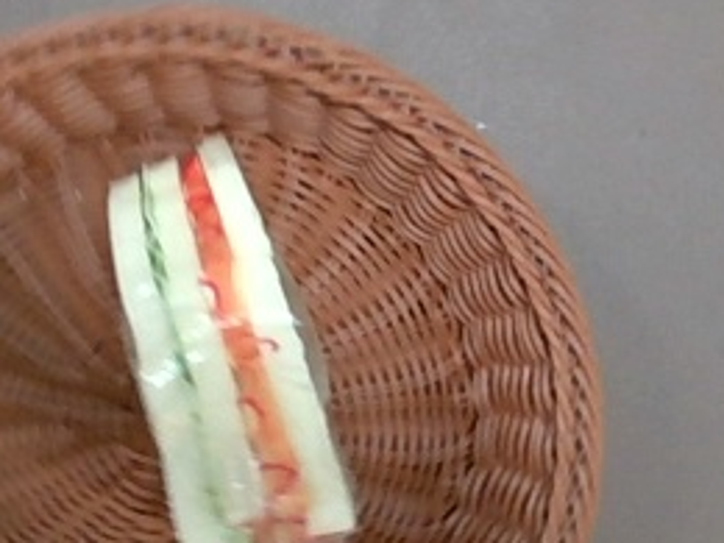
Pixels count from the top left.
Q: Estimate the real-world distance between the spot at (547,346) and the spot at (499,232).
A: 4.3 centimetres
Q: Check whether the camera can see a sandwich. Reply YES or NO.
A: YES
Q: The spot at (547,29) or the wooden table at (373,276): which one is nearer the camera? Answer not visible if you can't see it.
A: not visible
